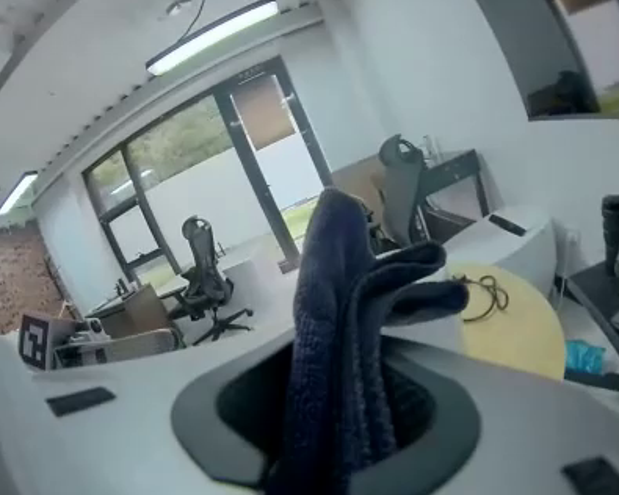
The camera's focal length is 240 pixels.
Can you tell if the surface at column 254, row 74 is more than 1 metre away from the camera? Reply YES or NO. YES
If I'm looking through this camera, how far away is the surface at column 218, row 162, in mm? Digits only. 2737
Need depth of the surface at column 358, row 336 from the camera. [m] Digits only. 0.086
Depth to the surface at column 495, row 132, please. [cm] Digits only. 89.1
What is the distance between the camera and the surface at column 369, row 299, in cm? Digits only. 9.4
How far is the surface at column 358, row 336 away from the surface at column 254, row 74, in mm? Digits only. 3129
